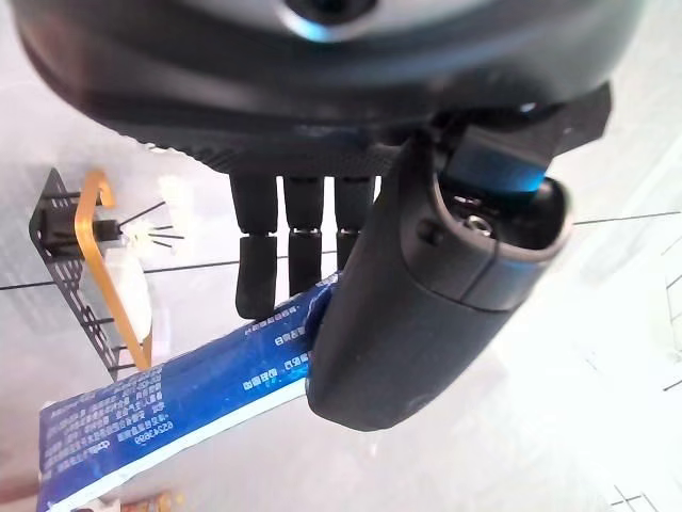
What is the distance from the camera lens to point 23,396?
60.6cm

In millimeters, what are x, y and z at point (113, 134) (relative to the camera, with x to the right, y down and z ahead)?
(-273, -158, 387)

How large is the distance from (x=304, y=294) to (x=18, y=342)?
2.182ft

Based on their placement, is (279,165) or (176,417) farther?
(176,417)

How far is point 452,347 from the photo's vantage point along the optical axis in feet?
0.207

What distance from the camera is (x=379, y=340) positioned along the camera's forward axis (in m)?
0.066

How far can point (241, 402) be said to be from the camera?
4.27 inches

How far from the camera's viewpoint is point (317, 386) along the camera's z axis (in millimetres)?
87

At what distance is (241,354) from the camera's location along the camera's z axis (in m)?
0.114

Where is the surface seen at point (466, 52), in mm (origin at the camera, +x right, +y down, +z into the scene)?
(15, -26, 40)

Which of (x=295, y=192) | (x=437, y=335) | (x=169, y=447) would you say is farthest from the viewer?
(x=295, y=192)

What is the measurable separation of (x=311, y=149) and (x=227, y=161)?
0.94 inches

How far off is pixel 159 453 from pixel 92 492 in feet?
0.070

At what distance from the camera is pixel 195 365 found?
0.114 metres

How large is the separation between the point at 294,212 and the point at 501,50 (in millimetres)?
110

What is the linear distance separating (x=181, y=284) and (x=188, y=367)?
502mm

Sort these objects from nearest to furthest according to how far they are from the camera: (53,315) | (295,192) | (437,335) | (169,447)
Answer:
1. (437,335)
2. (169,447)
3. (295,192)
4. (53,315)

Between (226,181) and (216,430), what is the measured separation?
1.383 feet

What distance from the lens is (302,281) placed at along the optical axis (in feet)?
0.503

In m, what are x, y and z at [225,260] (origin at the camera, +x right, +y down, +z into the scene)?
(-0.202, -0.011, 0.563)

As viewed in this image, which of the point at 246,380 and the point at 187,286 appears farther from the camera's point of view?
the point at 187,286

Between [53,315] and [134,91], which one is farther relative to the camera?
[53,315]

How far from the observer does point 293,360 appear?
112 millimetres
